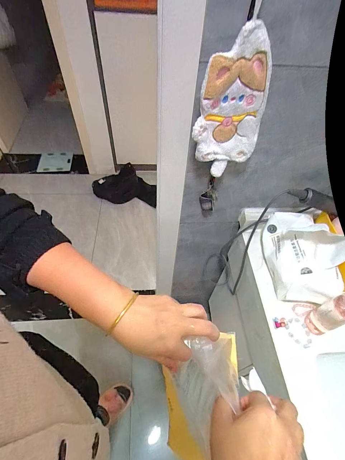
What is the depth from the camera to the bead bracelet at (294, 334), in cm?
53.3
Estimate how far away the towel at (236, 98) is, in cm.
42.2
